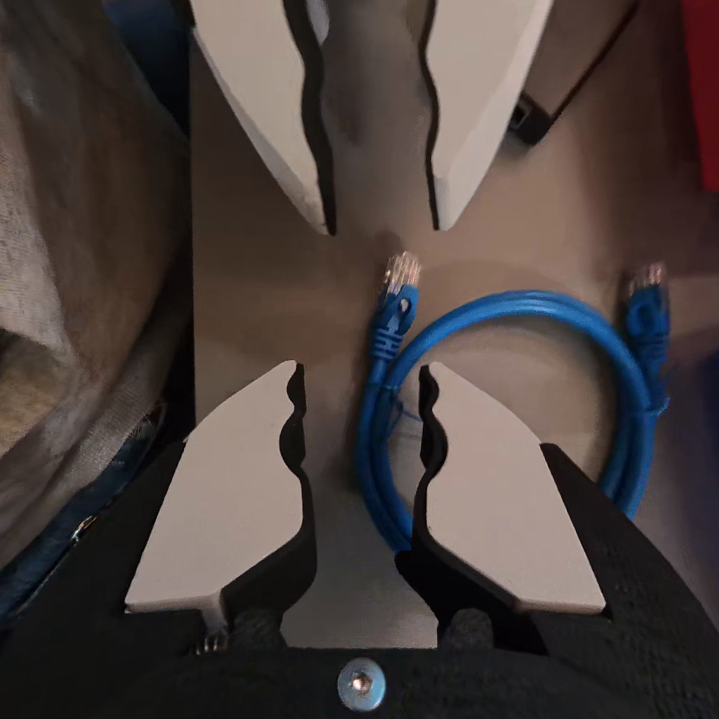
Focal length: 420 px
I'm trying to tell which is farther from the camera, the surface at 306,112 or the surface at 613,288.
The surface at 613,288.
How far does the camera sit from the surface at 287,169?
About 12 cm.
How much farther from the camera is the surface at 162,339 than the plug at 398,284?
About 6 cm.
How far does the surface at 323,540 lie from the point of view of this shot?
About 15 cm.
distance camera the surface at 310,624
About 15 cm.
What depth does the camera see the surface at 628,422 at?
About 16 cm.
